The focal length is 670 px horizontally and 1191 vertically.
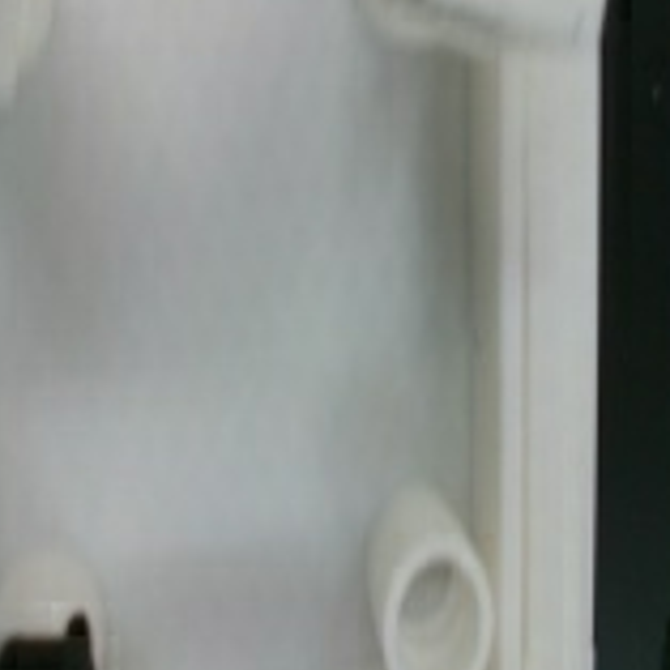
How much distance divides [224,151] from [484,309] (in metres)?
0.08

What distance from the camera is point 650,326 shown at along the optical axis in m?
0.22

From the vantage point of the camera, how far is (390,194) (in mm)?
205

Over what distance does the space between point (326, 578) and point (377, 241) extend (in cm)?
6.4

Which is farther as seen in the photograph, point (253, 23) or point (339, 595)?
point (339, 595)

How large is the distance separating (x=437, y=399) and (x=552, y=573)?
45 mm

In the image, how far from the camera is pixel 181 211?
0.20 meters

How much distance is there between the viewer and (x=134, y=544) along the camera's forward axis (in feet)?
0.68

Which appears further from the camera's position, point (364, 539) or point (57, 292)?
point (364, 539)

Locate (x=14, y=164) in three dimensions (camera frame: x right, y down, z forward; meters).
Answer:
(-0.090, -0.027, 0.189)

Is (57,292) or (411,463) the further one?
(411,463)

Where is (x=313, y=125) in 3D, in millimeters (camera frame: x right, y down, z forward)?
(-6, -35, 199)

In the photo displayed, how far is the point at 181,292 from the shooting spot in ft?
0.66

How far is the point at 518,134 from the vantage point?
0.18 meters

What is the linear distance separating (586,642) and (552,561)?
0.02m

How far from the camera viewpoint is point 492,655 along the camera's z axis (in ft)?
0.67

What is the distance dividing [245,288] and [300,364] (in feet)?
0.07

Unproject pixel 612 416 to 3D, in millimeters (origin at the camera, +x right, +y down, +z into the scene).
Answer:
(92, 15, 225)

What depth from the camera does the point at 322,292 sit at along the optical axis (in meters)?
0.21

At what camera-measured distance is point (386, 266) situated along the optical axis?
0.21 m

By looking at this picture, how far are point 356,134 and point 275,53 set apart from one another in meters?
0.03
